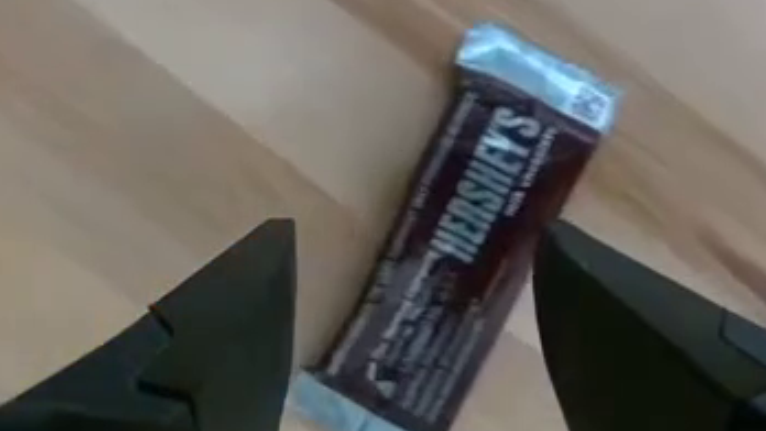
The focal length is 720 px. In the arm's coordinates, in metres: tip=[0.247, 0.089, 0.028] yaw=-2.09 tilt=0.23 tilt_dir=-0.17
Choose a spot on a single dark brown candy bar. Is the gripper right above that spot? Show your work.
Single dark brown candy bar: at (474, 245)
Spot straight below the gripper: (431, 212)
Offset right in the picture ~ 0.008 m
Offset up in the picture ~ -0.007 m
Picture right, in the arm's axes = (cos(yaw), sin(yaw)) = (cos(-2.09), sin(-2.09)) = (-0.496, -0.868)
Picture up, in the arm's axes = (-sin(yaw), cos(yaw)) = (0.868, -0.496)
Move = offset right * picture right + offset up * picture up = 0.008 * (-0.496, -0.868) + (-0.007) * (0.868, -0.496) = (-0.010, -0.003) m
Goal = tip + move = (0.247, 0.089) + (-0.010, -0.003) = (0.237, 0.086) m
Length of the move = sqrt((-0.010)**2 + (-0.003)**2) = 0.010 m
Lined up (within 0.02 m)? 0.010 < 0.02, so yes
